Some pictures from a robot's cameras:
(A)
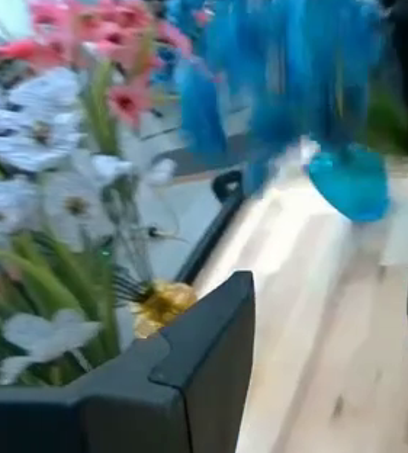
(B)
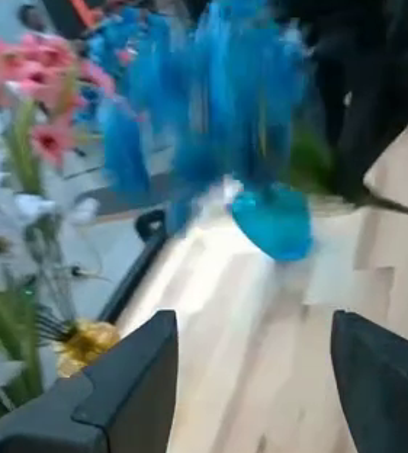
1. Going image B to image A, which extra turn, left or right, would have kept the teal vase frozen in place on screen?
right
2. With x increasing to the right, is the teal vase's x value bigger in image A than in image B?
yes
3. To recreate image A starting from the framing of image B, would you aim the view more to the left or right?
left
